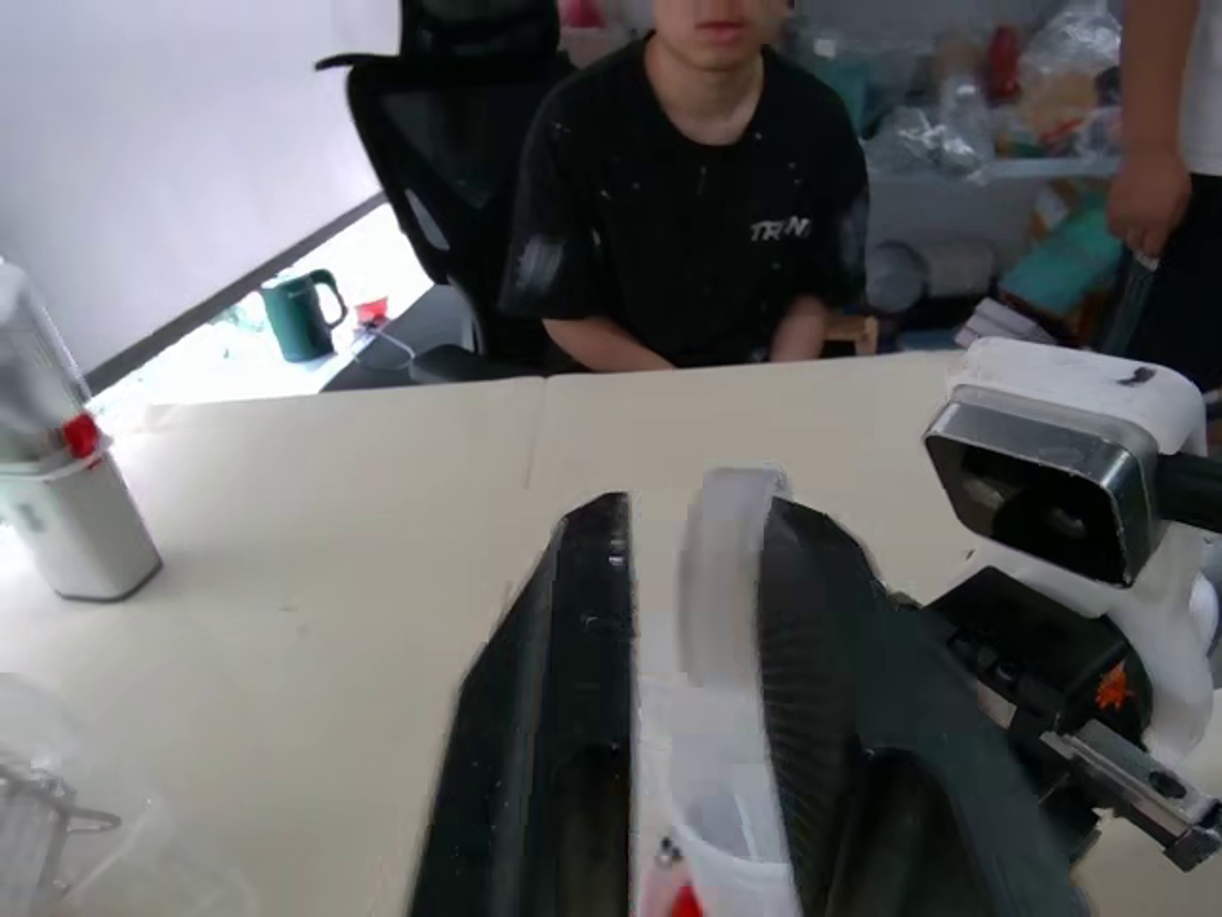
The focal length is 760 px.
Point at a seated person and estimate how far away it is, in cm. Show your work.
Pixel: (707, 193)
Endpoints: (518, 186), (867, 186)
Size in pixels = 867 - 518 = 349 px
Real size ≈ 46.4 cm
Distance = focal length * real size / size in pixels = 760 * 46.4 / 349 = 101.0 cm
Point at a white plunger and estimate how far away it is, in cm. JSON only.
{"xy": [726, 572], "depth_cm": 9.6}
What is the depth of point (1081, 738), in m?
0.156
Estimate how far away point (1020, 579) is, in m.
0.188
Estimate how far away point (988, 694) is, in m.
0.167
